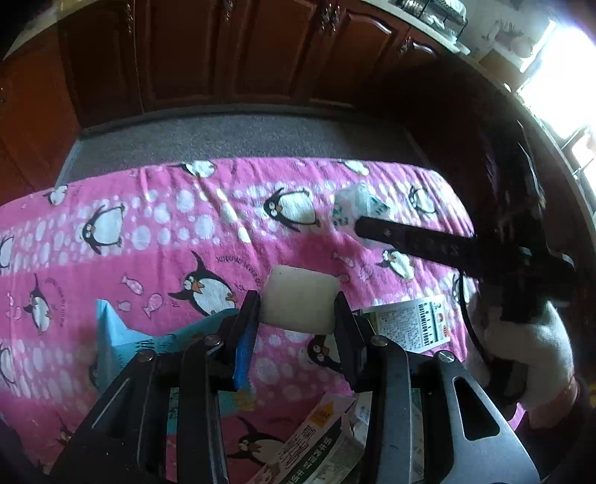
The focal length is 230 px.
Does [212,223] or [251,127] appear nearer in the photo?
[212,223]

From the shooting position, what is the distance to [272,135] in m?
1.04

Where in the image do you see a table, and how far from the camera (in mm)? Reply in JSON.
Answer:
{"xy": [156, 237], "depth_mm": 177}

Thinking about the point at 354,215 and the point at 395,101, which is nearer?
the point at 354,215

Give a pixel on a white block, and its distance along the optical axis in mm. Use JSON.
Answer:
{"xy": [300, 301], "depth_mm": 111}

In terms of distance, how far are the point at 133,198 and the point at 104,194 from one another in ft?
0.14

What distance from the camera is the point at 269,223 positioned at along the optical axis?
0.21m

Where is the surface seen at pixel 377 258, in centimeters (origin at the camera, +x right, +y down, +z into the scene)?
(8.5, 1.5, 22.6)

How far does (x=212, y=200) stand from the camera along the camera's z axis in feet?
0.68

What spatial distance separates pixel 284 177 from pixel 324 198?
0.160 ft

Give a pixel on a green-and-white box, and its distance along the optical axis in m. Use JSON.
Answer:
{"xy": [412, 327], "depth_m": 0.173}

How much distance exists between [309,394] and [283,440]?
48 millimetres

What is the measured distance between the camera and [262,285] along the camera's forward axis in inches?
7.40

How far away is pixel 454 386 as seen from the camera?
4.6 cm

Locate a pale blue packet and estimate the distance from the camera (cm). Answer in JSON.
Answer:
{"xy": [123, 343], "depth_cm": 10.4}

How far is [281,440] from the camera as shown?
0.439 feet

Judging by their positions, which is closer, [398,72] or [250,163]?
[250,163]

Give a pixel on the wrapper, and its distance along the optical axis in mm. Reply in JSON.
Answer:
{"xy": [353, 212], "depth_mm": 201}

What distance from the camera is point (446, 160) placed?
3.650 feet

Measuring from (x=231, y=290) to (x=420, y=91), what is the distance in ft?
5.18

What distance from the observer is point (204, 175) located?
0.707ft

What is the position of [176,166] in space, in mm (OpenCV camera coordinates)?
(-126, -83, 213)
